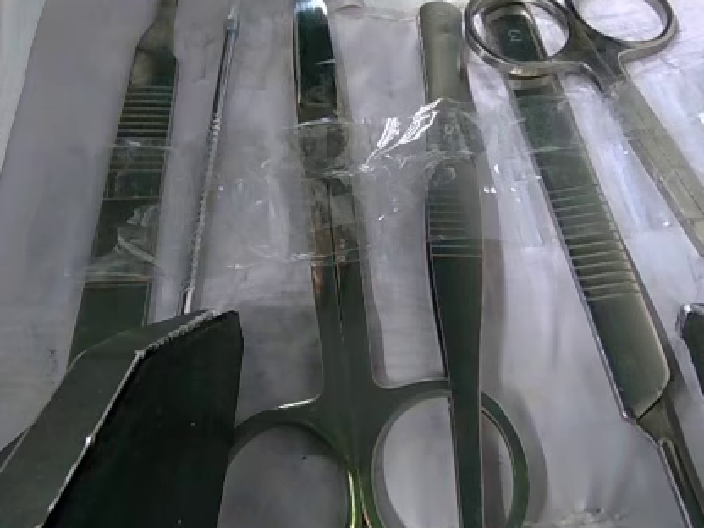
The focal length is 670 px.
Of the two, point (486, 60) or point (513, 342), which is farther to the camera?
point (486, 60)

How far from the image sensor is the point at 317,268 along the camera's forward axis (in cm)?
11.0

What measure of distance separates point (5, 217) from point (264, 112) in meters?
0.05

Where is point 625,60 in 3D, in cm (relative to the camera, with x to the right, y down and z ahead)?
(5.5, -4.1, 13.3)

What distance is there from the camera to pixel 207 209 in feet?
0.39

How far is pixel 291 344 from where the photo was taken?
0.343 feet

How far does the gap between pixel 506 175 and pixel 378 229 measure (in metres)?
0.03

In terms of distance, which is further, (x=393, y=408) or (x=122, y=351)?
(x=393, y=408)

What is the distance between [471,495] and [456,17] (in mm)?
98

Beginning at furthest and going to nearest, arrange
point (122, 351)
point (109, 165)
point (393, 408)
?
point (109, 165), point (393, 408), point (122, 351)

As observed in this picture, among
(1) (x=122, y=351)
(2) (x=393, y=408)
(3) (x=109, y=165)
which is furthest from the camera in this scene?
(3) (x=109, y=165)

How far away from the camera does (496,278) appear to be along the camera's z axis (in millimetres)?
107

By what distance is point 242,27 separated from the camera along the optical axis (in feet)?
0.47

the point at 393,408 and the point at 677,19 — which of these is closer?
the point at 393,408

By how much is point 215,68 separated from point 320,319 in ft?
0.20

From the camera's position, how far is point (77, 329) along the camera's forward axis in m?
0.11

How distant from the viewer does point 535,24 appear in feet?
0.46

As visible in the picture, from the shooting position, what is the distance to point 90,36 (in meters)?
0.14

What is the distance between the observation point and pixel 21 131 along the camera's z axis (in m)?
0.13

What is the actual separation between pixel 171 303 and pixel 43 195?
0.03 meters

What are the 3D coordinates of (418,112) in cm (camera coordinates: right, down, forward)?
(1.3, -2.9, 12.7)

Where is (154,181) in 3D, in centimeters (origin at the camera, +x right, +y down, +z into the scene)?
(-3.5, -1.5, 12.2)

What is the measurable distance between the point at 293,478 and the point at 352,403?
1.4cm
